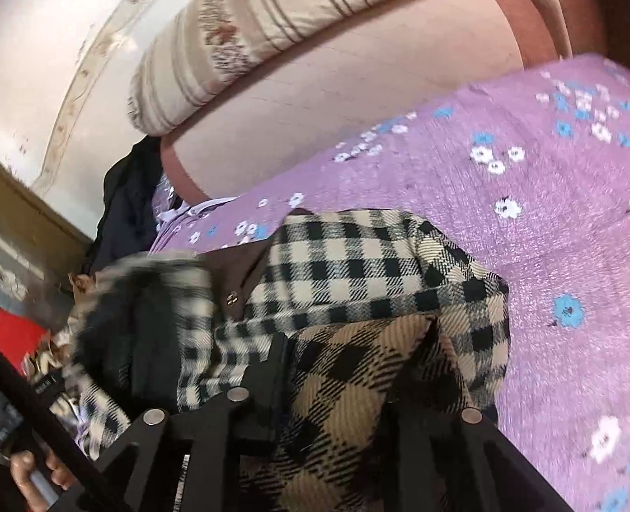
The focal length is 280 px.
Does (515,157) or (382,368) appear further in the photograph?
(515,157)

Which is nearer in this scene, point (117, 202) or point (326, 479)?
point (326, 479)

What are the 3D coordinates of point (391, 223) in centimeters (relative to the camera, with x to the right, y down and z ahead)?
(5.7, -2.5, 20.3)

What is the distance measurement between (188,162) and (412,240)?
46.5 cm

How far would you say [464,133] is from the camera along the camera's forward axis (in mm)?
250

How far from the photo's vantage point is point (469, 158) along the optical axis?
0.226 m

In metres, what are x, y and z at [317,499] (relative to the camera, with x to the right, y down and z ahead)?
(0.001, 0.076, 0.062)

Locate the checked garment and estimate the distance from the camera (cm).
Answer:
(359, 274), 18.7 cm

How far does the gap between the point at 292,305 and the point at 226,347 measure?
2.96 inches

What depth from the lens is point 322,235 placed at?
0.672ft

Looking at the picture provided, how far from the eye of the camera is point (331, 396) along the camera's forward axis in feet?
0.276

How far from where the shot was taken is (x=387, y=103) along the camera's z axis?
356 millimetres

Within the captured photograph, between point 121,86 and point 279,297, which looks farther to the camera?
point 121,86

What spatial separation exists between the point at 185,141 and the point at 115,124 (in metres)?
0.512

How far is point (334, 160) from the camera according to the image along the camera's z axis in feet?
1.199

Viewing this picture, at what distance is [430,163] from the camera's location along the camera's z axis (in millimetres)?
254

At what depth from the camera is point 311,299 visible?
0.192 m

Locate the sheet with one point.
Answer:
(563, 229)

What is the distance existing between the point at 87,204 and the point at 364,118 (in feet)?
4.177
